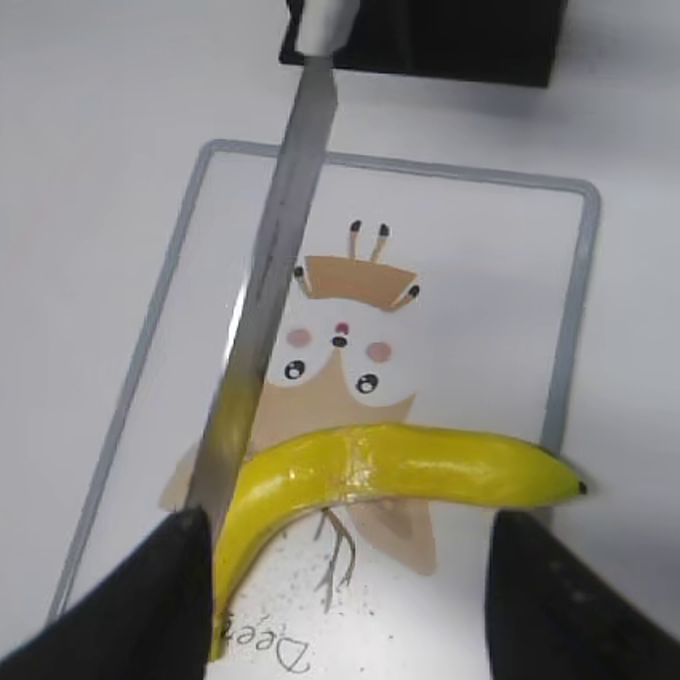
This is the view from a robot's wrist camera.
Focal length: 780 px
* **jaw tips to the banana forward along the gripper's axis (mm):** 209
